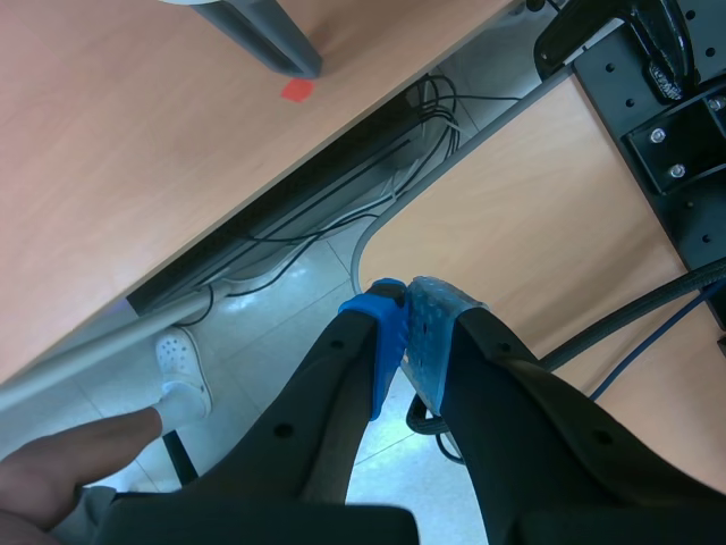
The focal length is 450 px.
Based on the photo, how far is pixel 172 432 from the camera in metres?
1.204

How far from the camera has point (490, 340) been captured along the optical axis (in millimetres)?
93

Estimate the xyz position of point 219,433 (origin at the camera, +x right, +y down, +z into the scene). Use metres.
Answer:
(-0.438, 0.453, 1.330)

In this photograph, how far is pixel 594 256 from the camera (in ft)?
1.201

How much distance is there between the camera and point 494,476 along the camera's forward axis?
0.281 ft

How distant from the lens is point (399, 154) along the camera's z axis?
67.1 cm

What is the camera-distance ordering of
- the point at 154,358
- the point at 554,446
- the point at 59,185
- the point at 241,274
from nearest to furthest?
the point at 554,446 < the point at 59,185 < the point at 241,274 < the point at 154,358

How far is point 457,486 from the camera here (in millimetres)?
1279

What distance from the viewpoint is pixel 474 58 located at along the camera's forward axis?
1.027 m

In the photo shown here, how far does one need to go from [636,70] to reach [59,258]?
540mm

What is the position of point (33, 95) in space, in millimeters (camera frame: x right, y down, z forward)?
(-313, -175, 416)

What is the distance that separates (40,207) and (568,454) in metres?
0.521

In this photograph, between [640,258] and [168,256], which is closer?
[640,258]

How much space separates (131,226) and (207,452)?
3.643 ft

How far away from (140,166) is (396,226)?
0.250 m

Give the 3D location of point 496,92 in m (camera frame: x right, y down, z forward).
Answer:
(0.302, -0.439, 1.029)

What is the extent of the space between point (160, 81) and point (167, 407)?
3.078 ft

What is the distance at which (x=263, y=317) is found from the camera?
123.7 cm

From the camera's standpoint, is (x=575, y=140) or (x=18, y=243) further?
(x=18, y=243)

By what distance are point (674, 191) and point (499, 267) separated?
14.1cm

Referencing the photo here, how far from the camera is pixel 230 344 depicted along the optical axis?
1266mm

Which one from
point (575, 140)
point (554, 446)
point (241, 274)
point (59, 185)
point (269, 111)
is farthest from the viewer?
point (241, 274)

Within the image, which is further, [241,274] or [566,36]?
[241,274]
